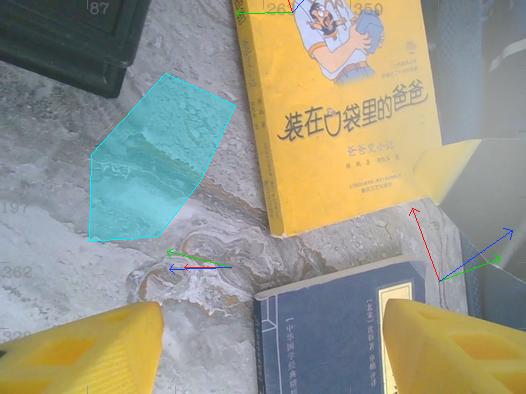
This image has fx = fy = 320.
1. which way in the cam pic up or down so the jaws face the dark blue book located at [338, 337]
down
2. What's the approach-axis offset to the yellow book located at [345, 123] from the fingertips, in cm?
11.9
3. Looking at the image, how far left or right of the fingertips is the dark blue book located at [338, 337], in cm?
4.2 right
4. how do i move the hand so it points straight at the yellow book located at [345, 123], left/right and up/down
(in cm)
4.5 right, 2.8 up
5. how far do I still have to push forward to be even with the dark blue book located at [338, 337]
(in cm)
6.5
